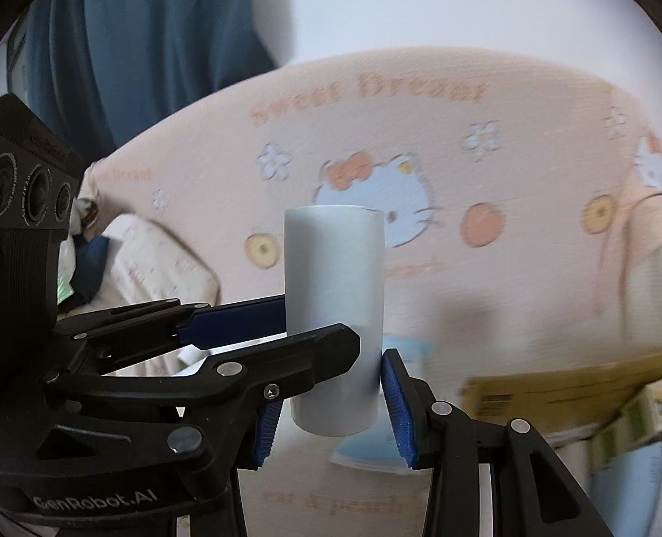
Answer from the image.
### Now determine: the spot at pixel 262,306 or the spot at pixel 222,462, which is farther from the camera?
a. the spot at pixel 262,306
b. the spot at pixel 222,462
a

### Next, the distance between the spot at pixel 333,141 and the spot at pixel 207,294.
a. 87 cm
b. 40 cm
b

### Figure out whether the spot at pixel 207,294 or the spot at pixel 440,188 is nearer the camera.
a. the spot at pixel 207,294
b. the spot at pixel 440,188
b

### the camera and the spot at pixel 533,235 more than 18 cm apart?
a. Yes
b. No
a

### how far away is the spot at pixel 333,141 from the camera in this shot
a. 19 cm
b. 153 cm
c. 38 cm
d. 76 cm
c

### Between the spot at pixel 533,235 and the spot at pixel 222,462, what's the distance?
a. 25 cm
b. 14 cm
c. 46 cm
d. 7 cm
c

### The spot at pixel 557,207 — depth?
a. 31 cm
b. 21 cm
a

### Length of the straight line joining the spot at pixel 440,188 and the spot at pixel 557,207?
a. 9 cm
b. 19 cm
b

